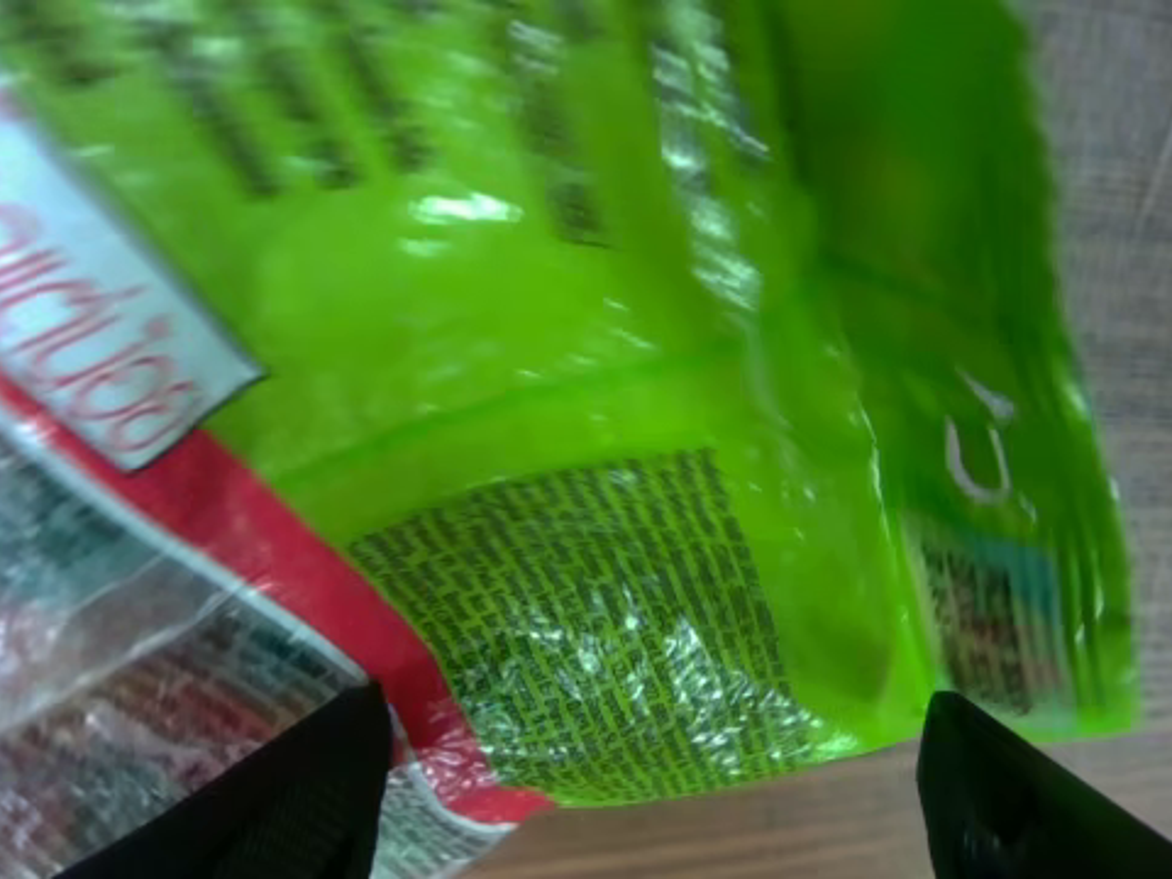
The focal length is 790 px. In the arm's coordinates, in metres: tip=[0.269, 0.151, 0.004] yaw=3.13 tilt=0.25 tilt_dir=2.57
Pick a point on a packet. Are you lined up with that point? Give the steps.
Packet: at (479, 330)
Where the gripper would land: (627, 630)
Offset right in the picture ≈ -0.015 m
Offset up in the picture ≈ 0.047 m
Picture right, in the arm's axes = (cos(yaw), sin(yaw)) = (cos(3.13), sin(3.13)) = (-1.000, 0.012)
Picture up, in the arm's axes = (-sin(yaw), cos(yaw)) = (-0.012, -1.000)
Move = offset right × picture right + offset up × picture up = -0.015 × (-1.000, 0.012) + 0.047 × (-0.012, -1.000) = (0.014, -0.047) m
Target = tip + move = (0.269, 0.151) + (0.014, -0.047) = (0.283, 0.104) m
Length of the move = √(0.014² + (-0.047)²) = 0.049 m
Lined up (within 0.02 m)? 0.049 ≥ 0.02, so no
